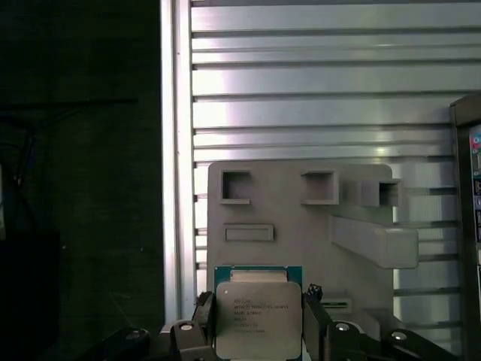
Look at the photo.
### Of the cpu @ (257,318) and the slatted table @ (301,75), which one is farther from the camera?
The slatted table

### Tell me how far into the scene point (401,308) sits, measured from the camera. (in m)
Approx. 0.352 metres

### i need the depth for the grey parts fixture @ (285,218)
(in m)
Approx. 0.348 metres

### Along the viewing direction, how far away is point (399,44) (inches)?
Approx. 14.3 inches

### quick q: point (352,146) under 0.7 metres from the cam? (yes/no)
Yes

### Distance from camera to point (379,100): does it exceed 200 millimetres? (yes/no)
Yes

